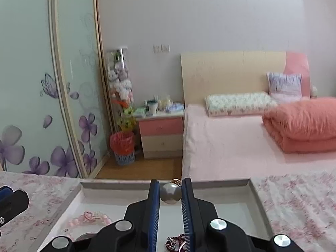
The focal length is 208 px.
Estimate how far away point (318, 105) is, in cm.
103.5
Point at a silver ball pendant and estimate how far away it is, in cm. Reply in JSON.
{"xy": [169, 193], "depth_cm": 11.7}
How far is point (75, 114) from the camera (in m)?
1.617
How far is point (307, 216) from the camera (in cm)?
25.8
